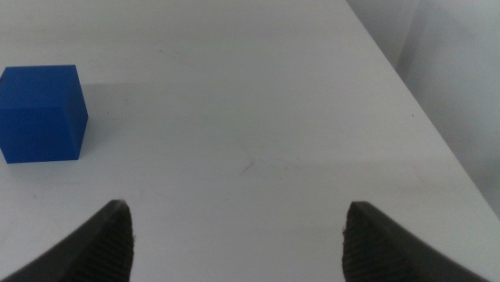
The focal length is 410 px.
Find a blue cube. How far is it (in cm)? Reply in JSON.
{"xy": [37, 114], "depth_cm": 27.5}
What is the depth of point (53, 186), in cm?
28.7
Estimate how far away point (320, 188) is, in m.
0.289
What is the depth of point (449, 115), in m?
0.539
